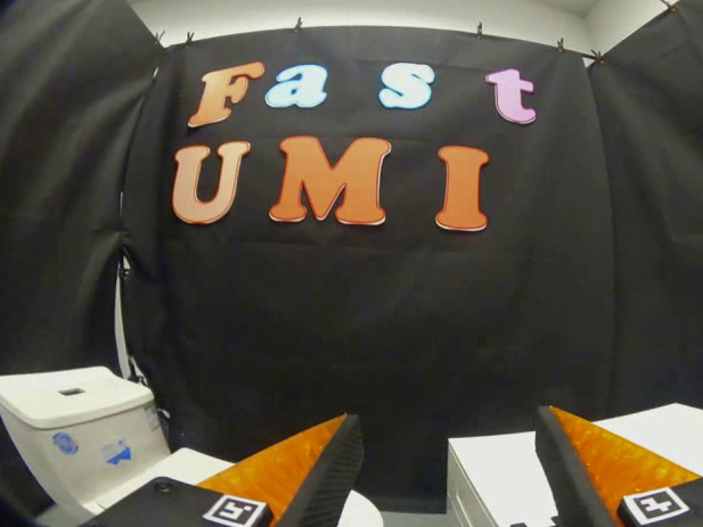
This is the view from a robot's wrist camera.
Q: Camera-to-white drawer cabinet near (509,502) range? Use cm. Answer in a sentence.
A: It's roughly 30.8 cm from the lens.
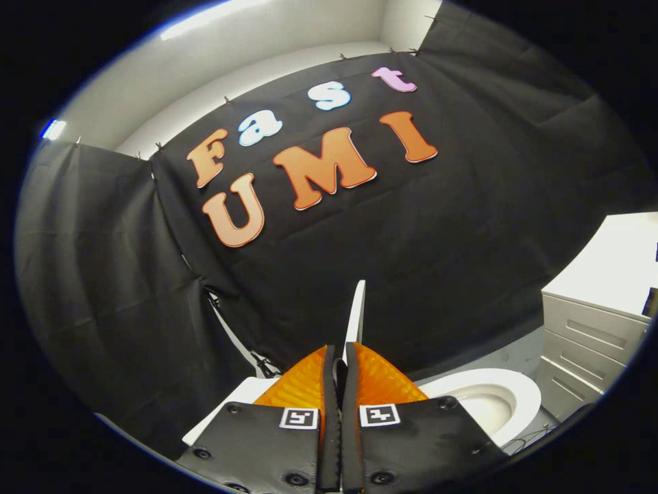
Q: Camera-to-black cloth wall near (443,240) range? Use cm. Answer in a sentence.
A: It's roughly 89.4 cm from the lens.
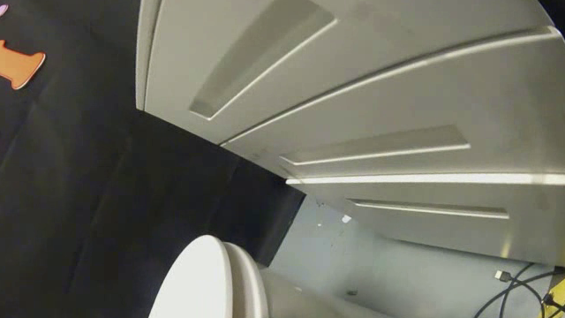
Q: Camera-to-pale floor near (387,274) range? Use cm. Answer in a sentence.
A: It's roughly 57.7 cm from the lens.
